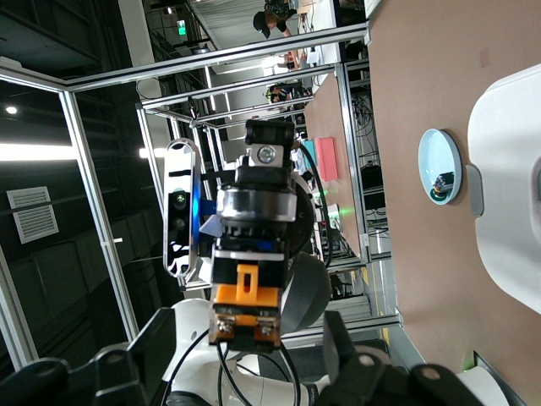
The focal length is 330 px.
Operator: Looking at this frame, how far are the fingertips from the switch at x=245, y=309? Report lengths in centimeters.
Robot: 3.1 cm, roughly.
